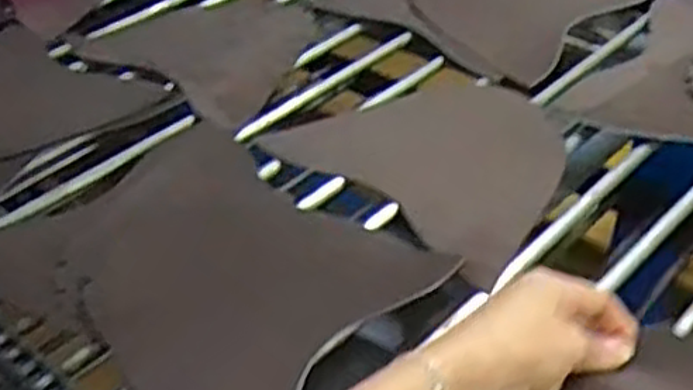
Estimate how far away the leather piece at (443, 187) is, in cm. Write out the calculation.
Opposite edges: (256, 138), (491, 287)
Real span ~ 24.5 cm
Span in pixels = sqrt((491 - 256)**2 + (287 - 138)**2) = 278 px
Focal length ~ 890 px
Depth = focal length * real span / span in pixels = 890 * 24.5 / 278 = 78.4 cm
